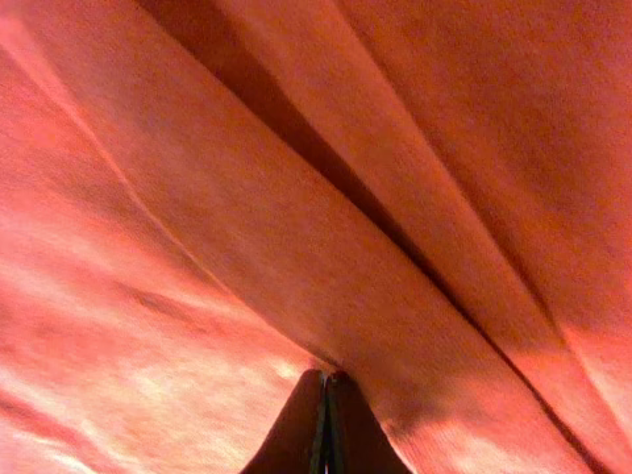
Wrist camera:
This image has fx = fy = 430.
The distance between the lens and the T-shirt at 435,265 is 0.092 m.
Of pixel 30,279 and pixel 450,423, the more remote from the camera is pixel 30,279.
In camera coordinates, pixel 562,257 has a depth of 0.085 m.
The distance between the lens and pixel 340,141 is 0.090 m.
